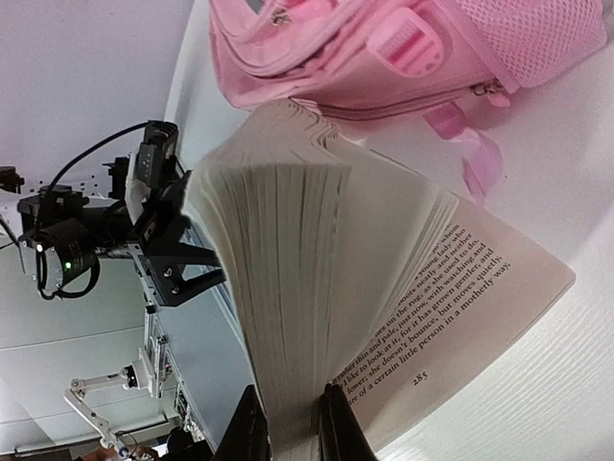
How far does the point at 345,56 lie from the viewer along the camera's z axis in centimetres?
16.9

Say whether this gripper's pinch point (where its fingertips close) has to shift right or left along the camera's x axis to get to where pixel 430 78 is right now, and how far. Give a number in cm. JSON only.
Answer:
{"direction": "right", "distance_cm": 7.2}

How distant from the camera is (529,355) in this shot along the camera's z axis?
7.44 inches

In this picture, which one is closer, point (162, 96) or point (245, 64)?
point (245, 64)

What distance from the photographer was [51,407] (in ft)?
5.745

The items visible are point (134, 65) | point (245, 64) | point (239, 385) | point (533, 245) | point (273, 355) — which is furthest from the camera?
point (134, 65)

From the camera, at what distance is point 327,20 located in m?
0.168

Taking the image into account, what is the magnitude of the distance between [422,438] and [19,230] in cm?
51.1

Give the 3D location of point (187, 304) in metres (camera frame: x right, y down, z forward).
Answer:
(-0.244, 0.159, 0.678)

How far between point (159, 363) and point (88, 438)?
8.803 ft

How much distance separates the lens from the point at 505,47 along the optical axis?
13.5 centimetres

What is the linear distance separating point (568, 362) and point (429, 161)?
0.614 ft

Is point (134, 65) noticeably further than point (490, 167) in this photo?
Yes

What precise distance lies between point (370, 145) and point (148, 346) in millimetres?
1060

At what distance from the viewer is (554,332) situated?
174mm

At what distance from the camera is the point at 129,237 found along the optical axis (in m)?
0.259

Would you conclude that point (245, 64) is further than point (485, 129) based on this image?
Yes

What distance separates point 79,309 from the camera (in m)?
1.473

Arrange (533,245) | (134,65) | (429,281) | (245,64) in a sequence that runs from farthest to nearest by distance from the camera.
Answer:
(134,65)
(245,64)
(533,245)
(429,281)

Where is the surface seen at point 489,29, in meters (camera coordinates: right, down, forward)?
(0.099, -0.106, 0.131)

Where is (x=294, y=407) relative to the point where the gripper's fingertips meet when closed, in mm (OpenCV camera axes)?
(-4, -5, -15)

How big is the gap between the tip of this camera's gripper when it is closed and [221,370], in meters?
0.547

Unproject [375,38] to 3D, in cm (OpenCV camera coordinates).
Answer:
(3.9, -10.0, 14.9)

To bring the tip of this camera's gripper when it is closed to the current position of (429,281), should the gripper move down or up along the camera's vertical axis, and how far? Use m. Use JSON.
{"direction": "up", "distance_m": 0.029}

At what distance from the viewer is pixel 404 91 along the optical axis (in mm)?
184

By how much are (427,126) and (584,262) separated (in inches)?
6.21

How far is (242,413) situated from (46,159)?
875 mm
